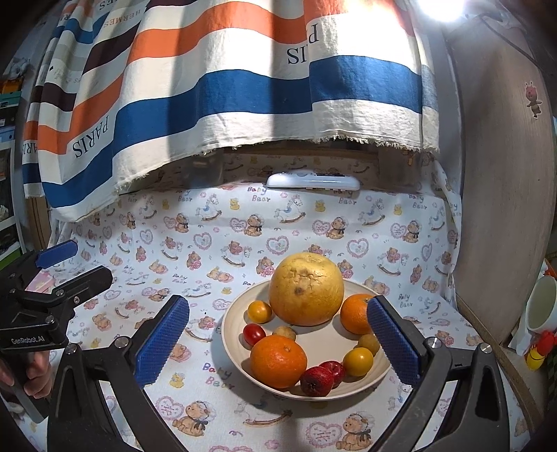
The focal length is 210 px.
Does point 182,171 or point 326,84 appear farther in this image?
point 182,171

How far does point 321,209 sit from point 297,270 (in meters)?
0.133

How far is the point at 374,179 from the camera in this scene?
383mm

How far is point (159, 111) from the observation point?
0.243 m

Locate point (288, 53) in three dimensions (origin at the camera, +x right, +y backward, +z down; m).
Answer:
(0.017, -0.271, -0.315)

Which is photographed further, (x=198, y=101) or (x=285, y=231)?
(x=285, y=231)

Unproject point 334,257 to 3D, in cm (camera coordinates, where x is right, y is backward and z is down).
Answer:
(9.1, -34.0, 3.8)

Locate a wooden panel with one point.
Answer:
(505, 209)

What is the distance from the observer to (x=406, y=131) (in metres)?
0.214

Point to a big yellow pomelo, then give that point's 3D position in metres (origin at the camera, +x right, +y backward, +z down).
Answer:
(306, 289), at (0.028, -0.204, 0.054)

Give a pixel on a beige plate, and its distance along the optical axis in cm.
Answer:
(324,351), 19.3 cm

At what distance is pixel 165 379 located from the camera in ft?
0.496

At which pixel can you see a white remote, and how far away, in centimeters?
[313, 182], 29.8 centimeters

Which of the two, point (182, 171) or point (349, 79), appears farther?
point (182, 171)

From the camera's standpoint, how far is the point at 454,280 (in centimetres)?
27.6

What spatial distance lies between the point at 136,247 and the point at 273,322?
1.082 ft

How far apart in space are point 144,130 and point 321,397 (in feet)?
1.193

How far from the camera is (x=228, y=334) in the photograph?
0.654 ft

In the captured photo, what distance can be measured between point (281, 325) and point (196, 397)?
0.126m

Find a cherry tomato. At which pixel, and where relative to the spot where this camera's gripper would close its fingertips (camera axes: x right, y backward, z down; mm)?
(254, 334), offset (-25, -67, 64)

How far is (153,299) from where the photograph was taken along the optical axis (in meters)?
0.273

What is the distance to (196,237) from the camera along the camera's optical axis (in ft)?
1.165

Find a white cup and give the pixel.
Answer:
(541,304)
